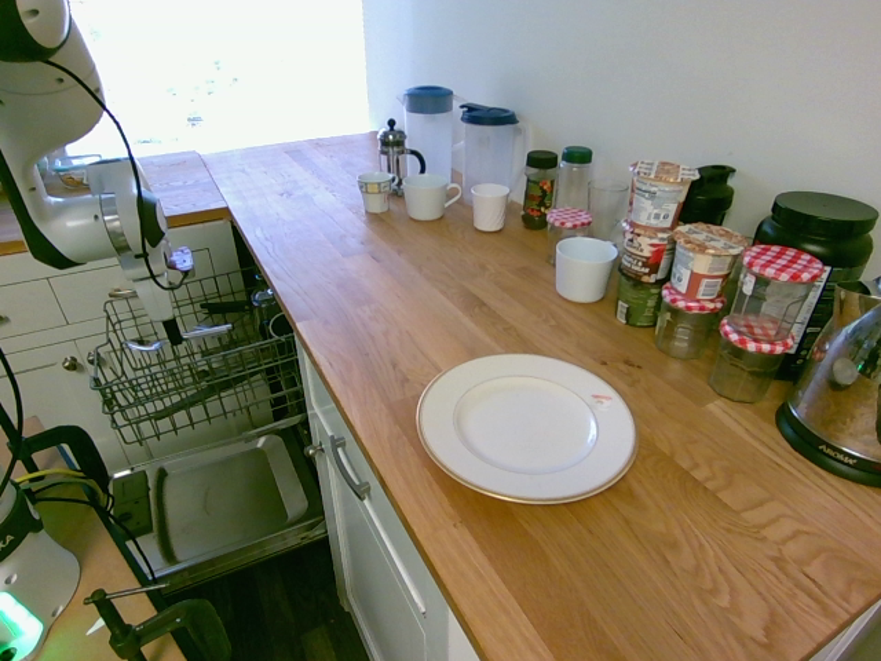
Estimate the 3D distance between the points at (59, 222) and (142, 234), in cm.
10.5
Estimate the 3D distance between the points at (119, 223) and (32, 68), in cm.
25.3
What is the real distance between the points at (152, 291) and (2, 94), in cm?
35.9
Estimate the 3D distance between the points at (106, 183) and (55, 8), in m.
0.369
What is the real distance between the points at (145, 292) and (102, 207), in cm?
15.7
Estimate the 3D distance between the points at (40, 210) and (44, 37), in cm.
33.4
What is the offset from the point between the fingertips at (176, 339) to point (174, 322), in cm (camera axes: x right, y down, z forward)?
1.2, -3.2, -3.6
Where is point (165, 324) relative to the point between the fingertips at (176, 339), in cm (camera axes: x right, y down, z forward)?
0.0, -2.9, -4.2
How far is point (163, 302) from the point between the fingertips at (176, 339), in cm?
16.5
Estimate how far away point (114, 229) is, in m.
0.785
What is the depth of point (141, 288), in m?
0.883
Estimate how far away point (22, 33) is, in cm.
46.1
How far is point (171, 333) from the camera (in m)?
1.023
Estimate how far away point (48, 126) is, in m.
0.622
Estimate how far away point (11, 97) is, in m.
0.587
